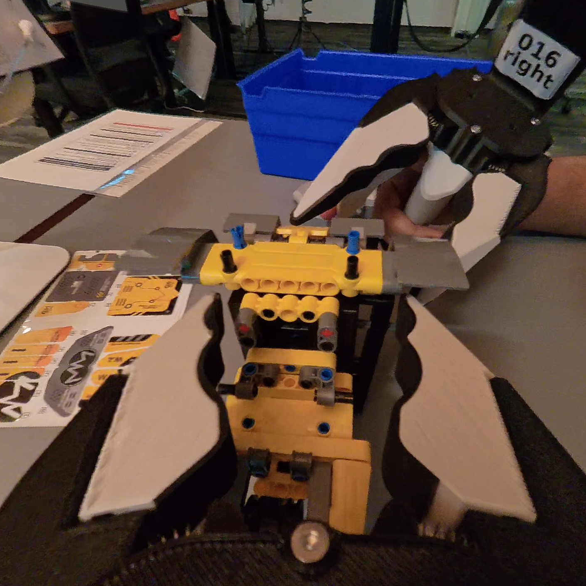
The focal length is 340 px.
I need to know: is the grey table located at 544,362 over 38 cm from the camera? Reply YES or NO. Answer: NO
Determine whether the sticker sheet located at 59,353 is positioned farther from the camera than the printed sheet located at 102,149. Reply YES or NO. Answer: NO
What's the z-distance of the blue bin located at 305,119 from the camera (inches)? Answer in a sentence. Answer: In camera coordinates, the blue bin located at 305,119 has a depth of 15.9 in.
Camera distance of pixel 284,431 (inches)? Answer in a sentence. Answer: Measured from the camera, pixel 284,431 is 4.8 in away.
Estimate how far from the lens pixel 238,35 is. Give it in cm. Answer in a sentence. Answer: Pixel 238,35 sits 477.7 cm from the camera.
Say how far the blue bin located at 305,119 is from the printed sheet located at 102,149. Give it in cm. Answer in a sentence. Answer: The distance separating the blue bin located at 305,119 and the printed sheet located at 102,149 is roughly 33.9 cm.
